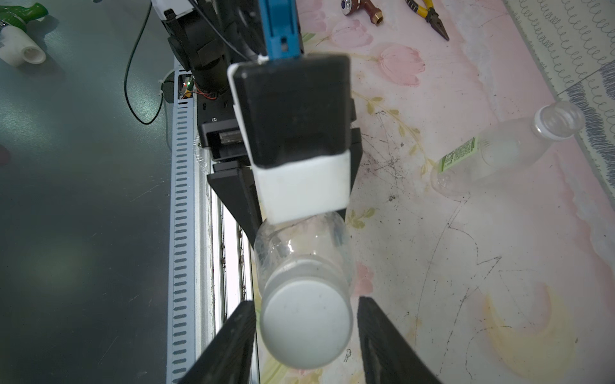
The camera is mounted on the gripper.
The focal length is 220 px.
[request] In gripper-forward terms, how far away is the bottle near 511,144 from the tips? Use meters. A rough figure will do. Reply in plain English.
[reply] The fingertips would draw level with the bottle near 511,144 after a forward move of 0.20m.
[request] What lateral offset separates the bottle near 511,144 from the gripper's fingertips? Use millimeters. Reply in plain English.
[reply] Centering the tool tip on the bottle near 511,144 calls for a sideways translation of 259mm right.
